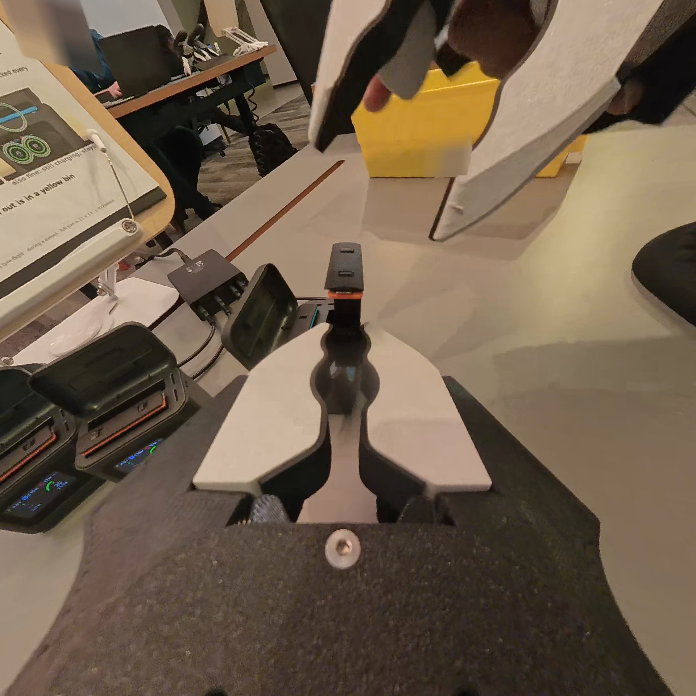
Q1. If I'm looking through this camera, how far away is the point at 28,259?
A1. 24.1 cm

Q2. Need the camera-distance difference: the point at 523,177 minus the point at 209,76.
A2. -136.2 cm

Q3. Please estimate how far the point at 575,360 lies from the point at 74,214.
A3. 42.6 cm

